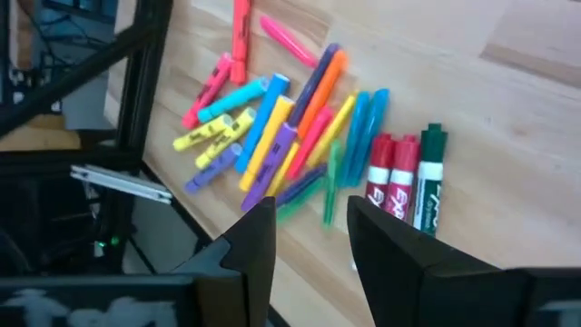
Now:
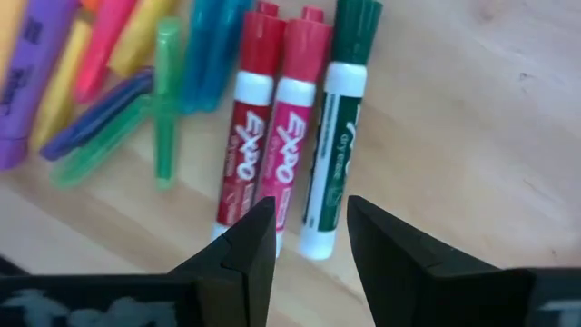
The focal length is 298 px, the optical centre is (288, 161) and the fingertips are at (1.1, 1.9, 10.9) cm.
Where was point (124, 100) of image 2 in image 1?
[311, 179]
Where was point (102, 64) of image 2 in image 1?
[302, 162]
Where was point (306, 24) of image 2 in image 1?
[406, 143]
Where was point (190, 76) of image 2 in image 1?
[344, 168]
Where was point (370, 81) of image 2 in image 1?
[446, 171]
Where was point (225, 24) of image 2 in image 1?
[364, 143]
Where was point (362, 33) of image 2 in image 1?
[437, 147]
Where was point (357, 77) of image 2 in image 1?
[436, 169]
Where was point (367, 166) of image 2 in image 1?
[450, 222]
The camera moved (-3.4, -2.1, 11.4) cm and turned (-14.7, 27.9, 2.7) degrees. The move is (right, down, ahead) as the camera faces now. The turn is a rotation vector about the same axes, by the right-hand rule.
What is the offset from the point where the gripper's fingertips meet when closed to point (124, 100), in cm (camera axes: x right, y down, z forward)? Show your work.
Match in image 1: (311, 179)
Lens distortion: small
Corrected for the turn = (311, 179) rotated by (14.7, -27.9, -2.7) degrees = (156, 101)
Parallax in x = 156 - 124 = 32 px
Pixels from centre = 156 - 288 = -132 px
Depth = (focal length * move right - pixels from centre * move ahead) / parallax = (298 * (-3.4) - (-132) * 11.4) / 32 = (-1013.2 - (-1504.8)) / 32 = 491.6 / 32 = 15.4 cm
Right of the camera = (x - centre x) * depth / focal length = (124 - 288) * 15.4 / 298 = -8.5 cm
Down from the camera = (y - centre y) * depth / focal length = (100 - 161) * 15.4 / 298 = -3.2 cm
From the fingertips = (right, down, depth) - fingertips = (-8.5, -3.2, 15.4) - (1.1, 1.9, 10.9) = (-9.6, -5.1, 4.5) cm
Between the fingers? no
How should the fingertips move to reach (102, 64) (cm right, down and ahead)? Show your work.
Match in image 1: (302, 162)
Lens distortion: small
Corrected for the turn = (302, 162) rotated by (14.7, -27.9, -2.7) degrees = (143, 81)
Parallax in x = 143 - 102 = 41 px
Pixels from centre = 143 - 288 = -145 px
Depth = (focal length * move right - pixels from centre * move ahead) / parallax = (298 * (-3.4) - (-145) * 11.4) / 41 = (-1013.2 - (-1653)) / 41 = 639.8 / 41 = 15.6 cm
Right of the camera: about -9.9 cm
Down from the camera: about -5.1 cm
From the fingertips = (right, down, depth) - fingertips = (-9.9, -5.1, 15.6) - (1.1, 1.9, 10.9) = (-11.0, -7.0, 4.7) cm
Between the fingers? no
